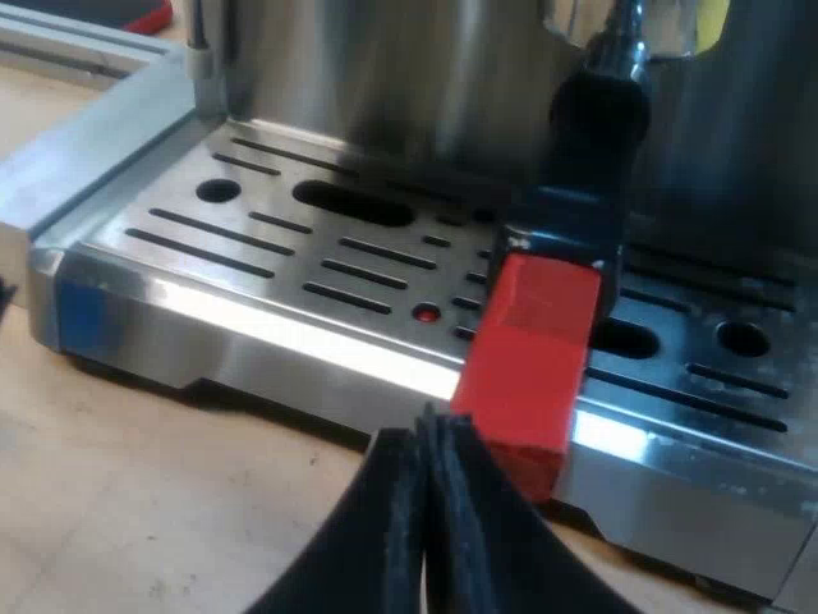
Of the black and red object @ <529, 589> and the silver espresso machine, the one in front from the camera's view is the black and red object.
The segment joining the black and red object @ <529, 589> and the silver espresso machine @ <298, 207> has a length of 10.9 in.
